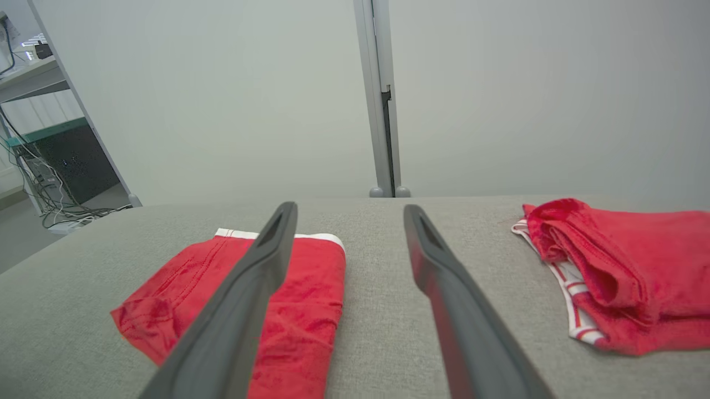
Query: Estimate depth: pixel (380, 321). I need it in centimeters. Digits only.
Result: 23.4
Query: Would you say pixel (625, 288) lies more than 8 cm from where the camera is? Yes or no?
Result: Yes
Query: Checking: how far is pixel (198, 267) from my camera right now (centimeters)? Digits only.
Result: 24.9
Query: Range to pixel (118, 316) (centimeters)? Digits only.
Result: 18.6
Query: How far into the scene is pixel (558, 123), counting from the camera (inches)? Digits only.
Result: 22.5
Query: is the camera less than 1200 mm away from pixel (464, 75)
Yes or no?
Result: Yes
